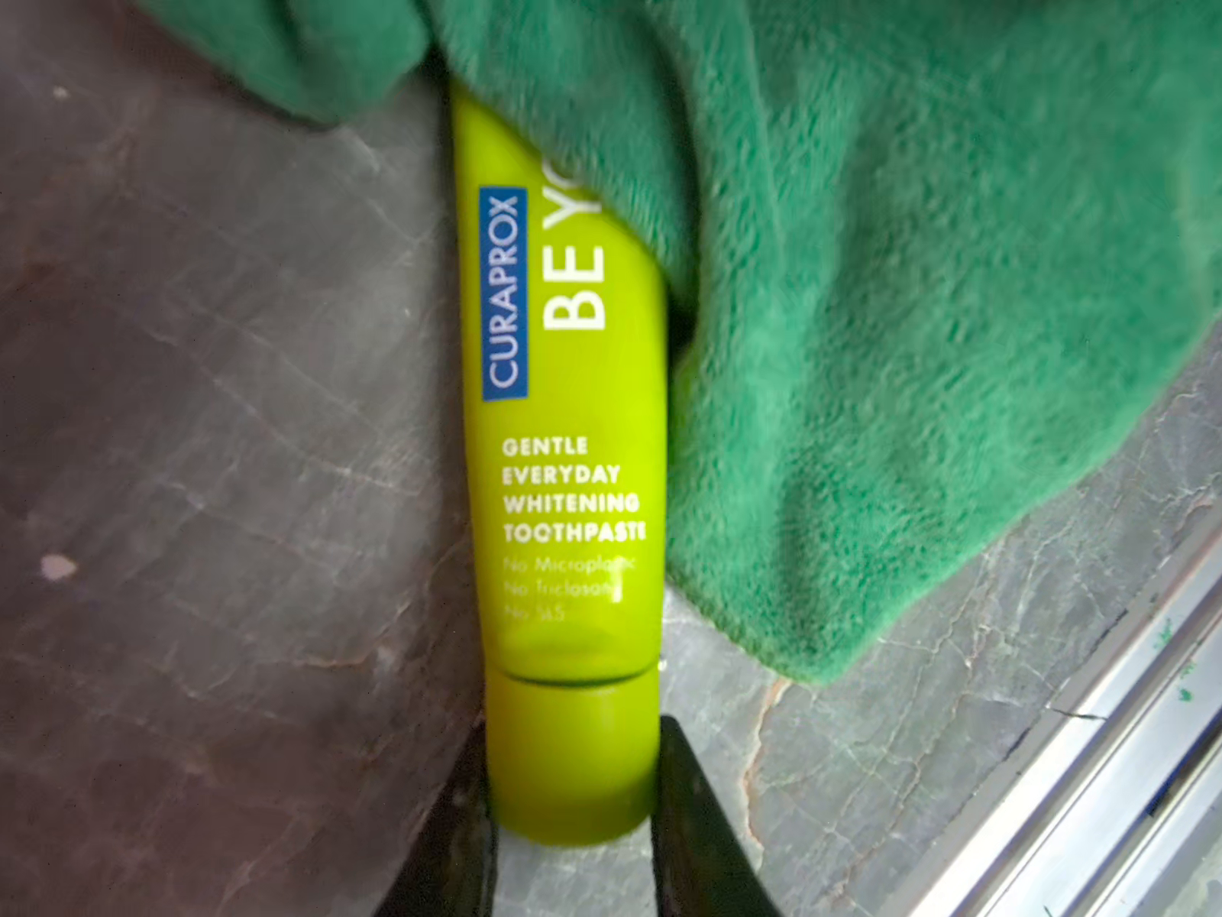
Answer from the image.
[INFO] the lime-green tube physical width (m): 0.03
